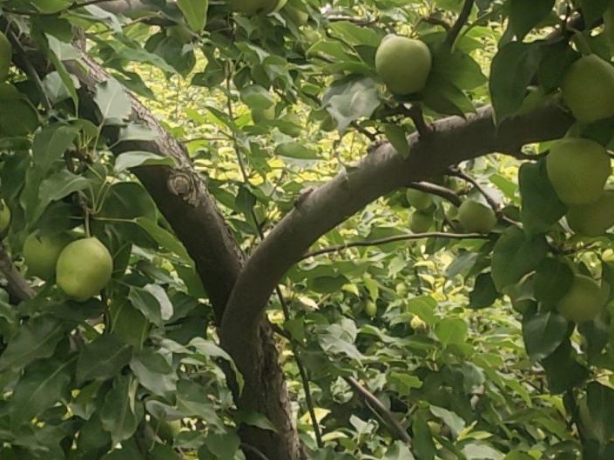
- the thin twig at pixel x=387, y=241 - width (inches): 0.4
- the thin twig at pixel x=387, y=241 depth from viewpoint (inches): 66.1
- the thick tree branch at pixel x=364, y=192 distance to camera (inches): 57.5
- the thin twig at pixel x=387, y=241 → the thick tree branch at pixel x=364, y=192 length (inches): 9.4
